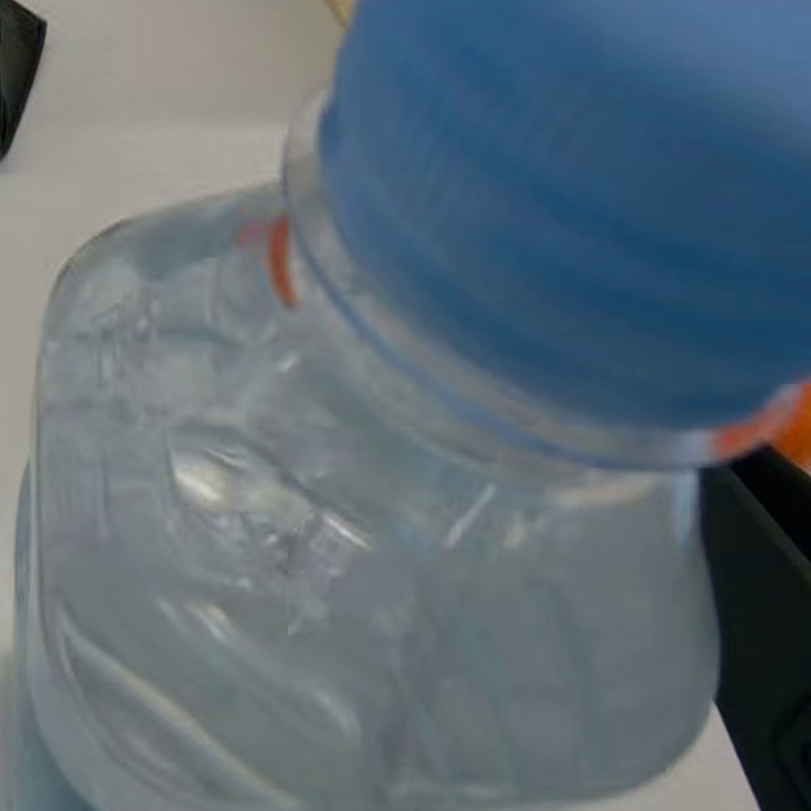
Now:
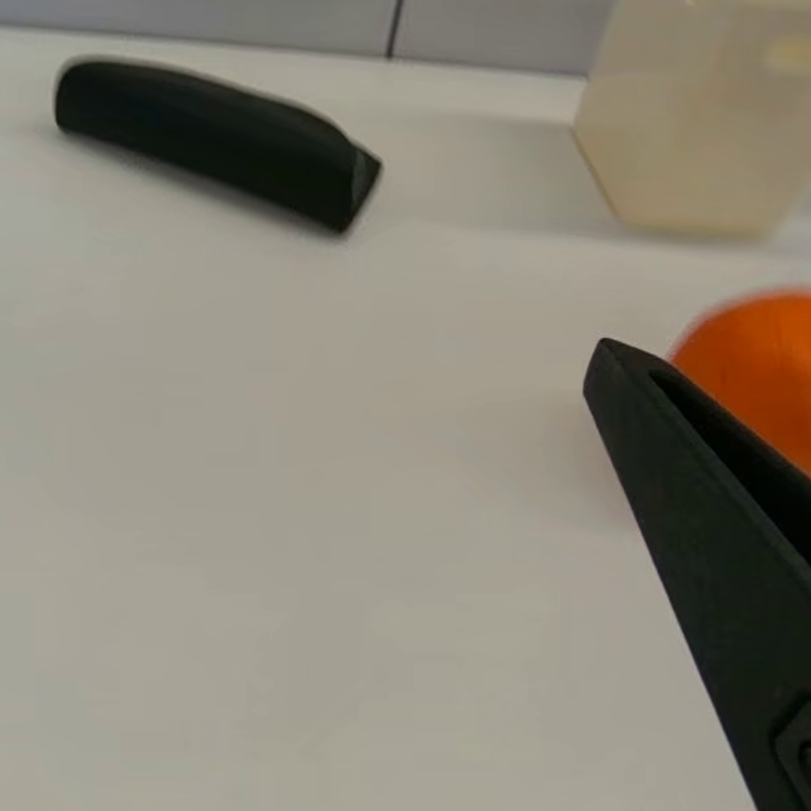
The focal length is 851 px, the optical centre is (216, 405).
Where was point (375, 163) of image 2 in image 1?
[34, 27]
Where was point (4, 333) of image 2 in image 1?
out of view
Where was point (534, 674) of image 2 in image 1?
out of view
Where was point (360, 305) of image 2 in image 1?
[43, 290]
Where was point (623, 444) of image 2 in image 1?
on the gripper
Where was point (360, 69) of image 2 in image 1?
out of view
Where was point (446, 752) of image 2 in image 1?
out of view
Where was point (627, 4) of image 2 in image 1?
out of view
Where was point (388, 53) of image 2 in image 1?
out of view
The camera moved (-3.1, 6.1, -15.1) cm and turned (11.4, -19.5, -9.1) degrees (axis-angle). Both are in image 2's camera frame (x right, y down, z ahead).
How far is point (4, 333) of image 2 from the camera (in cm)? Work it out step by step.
Match in image 1: out of view, so can't triangulate
Depth ~ 36.5 cm
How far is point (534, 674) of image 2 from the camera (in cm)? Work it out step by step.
Match in image 1: out of view, so can't triangulate
Depth ~ 27.1 cm
